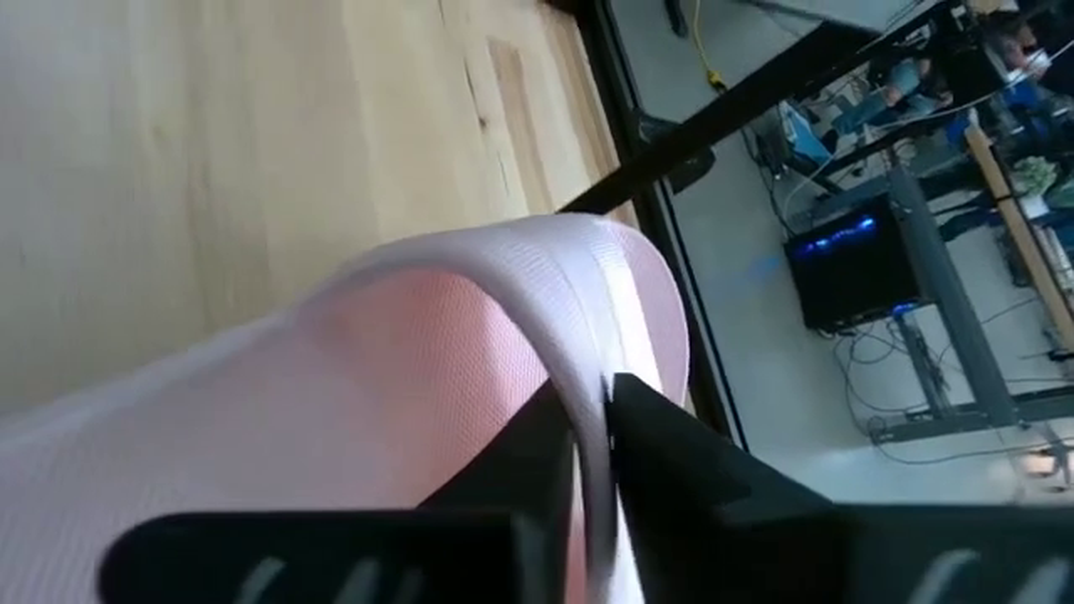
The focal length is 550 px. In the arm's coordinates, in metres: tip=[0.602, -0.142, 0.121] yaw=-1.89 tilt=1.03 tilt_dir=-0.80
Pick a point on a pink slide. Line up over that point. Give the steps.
Pink slide: pixel (338, 403)
Going straight down, the gripper lands at: (423, 461)
Offset right in the picture ≈ -0.023 m
Offset up in the picture ≈ 0.017 m
Picture right, in the arm's axes = (cos(yaw), sin(yaw)) = (cos(-1.89), sin(-1.89)) = (-0.314, -0.949)
Picture up, in the arm's axes = (-sin(yaw), cos(yaw)) = (0.949, -0.314)
Move = offset right · picture right + offset up · picture up = -0.023 · (-0.314, -0.949) + 0.017 · (0.949, -0.314) = (0.023, 0.016) m
Goal = tip + move = (0.602, -0.142) + (0.023, 0.016) = (0.625, -0.126) m
Length of the move = √(0.023² + 0.016²) = 0.028 m
Lined up to begin with (within 0.02 m)? 0.028 ≥ 0.02, so no
